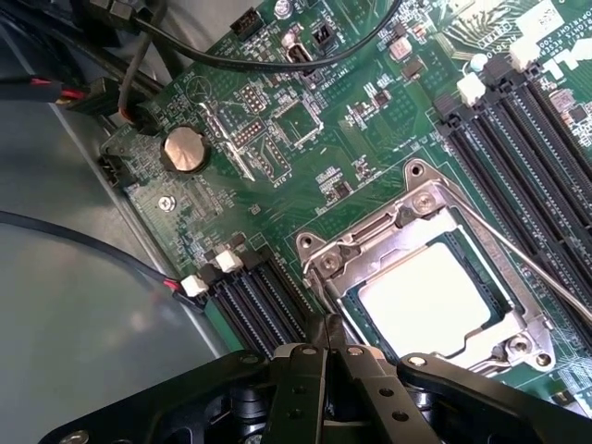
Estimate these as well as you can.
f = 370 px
Question: Let me know whether the green motherboard at pixel column 305, row 156 is farther from the camera than 200 millimeters. (yes/no)
Answer: no

Question: Which is nearer to us in this shot, pixel column 363, row 381 or the cpu at pixel column 435, row 298?
Answer: pixel column 363, row 381

Question: Tell me the distance from the viewpoint to the thin metal lever at pixel column 517, row 249. (in millimetres)
Answer: approx. 140 millimeters

Question: Along the viewing direction, how far away is pixel column 520, row 317, in millimetres?
Answer: approx. 145 millimeters

Question: Compute the depth of the metal-framed socket at pixel column 365, row 240 in camera coordinates. (in millimetres)
Answer: approx. 152 millimeters

